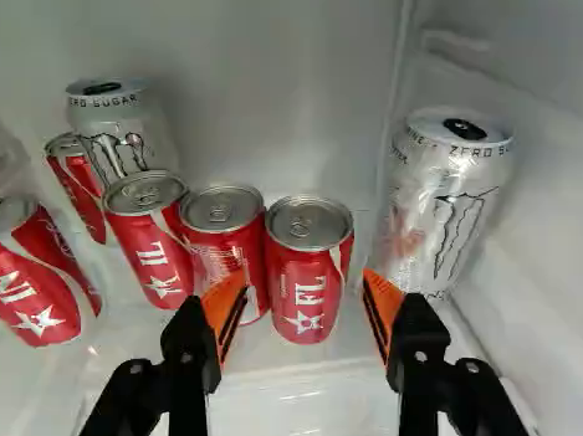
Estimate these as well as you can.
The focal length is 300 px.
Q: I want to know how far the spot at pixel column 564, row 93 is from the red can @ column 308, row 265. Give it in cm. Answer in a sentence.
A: The distance is about 15.7 centimeters.
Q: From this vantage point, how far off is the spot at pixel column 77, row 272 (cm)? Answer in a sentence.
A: Its depth is about 22.4 centimeters.
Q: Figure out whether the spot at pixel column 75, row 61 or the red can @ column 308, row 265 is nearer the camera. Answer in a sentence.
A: The red can @ column 308, row 265 is nearer.
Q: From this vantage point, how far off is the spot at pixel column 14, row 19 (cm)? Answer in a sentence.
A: The camera is 24.2 centimeters from the spot at pixel column 14, row 19.
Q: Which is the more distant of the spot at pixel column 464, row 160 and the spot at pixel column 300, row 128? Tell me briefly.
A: The spot at pixel column 300, row 128, by depth.
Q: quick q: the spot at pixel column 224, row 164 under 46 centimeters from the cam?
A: Yes.
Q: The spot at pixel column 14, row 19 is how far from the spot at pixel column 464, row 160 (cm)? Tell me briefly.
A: Just about 34.7 centimeters.
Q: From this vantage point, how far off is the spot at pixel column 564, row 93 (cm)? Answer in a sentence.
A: The camera is 14.3 centimeters from the spot at pixel column 564, row 93.
